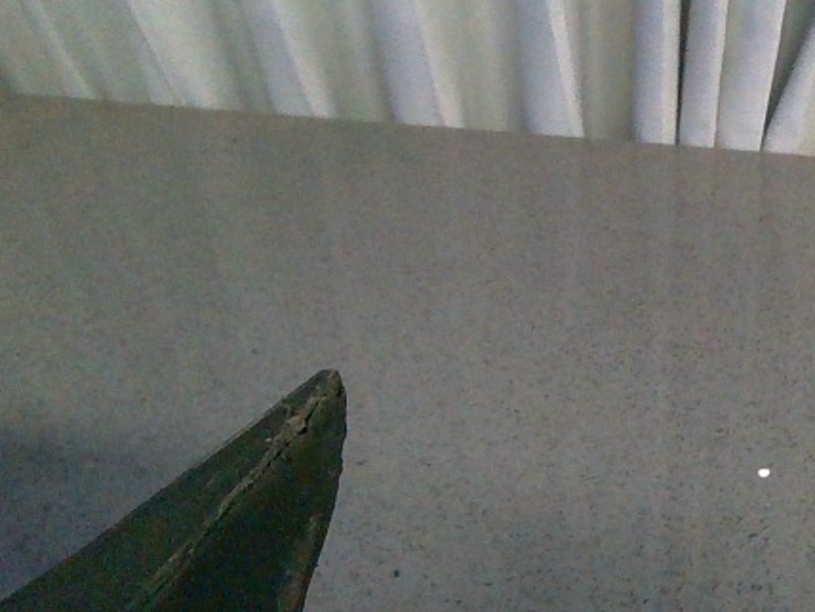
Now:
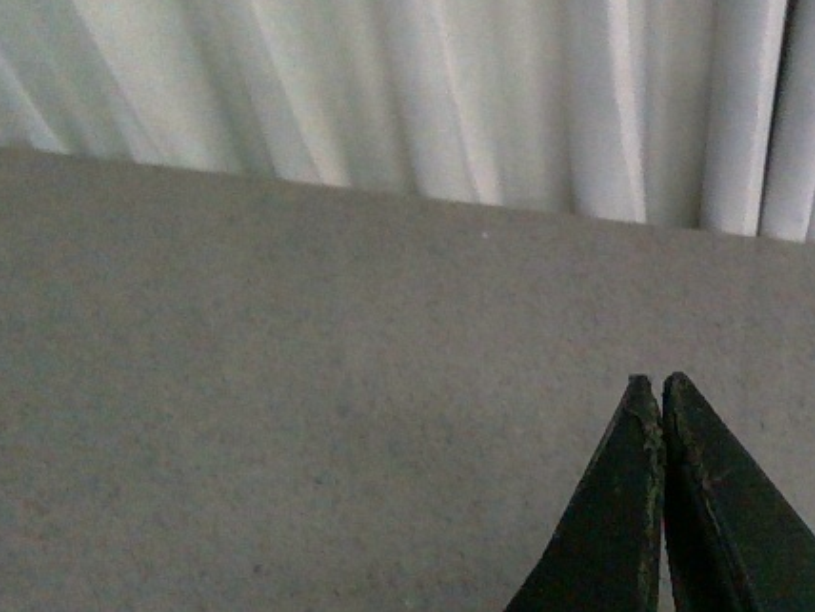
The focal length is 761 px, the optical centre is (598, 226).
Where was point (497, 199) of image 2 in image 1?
[460, 123]
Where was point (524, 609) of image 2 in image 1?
on the gripper
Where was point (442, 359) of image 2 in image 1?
[409, 230]
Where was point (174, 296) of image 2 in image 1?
[190, 195]
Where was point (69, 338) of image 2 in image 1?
[105, 222]
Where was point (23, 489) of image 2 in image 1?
[76, 313]
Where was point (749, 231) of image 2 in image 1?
[668, 140]
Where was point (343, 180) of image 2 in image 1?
[331, 112]
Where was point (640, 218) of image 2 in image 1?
[579, 133]
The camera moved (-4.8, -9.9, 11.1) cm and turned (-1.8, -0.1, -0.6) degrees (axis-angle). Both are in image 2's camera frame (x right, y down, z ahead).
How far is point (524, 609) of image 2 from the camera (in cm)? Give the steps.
Same point in image 1: it moves with the camera, so can't triangulate
Depth by eye: about 6.2 cm
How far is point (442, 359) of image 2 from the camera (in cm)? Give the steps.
Same point in image 1: (409, 230)
Lens distortion: small
Without the rotation = (409, 230) rotated by (1.8, 0.1, 0.6) degrees = (410, 204)
Shift in y = 204 - 359 = -155 px
Pixels from centre = 204 - 226 = -22 px
Depth = (focal length * move down - pixels from centre * move ahead) / shift = (761 * (-9.9) - (-22) * 11.1) / (-155) = (-7533.9 - (-244.2)) / (-155) = -7289.7 / (-155) = 47.0 cm
